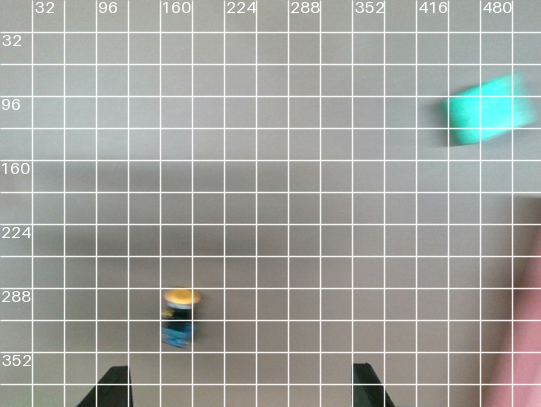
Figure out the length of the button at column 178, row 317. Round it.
0.09 m.

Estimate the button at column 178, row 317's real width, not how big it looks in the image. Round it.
0.05 m.

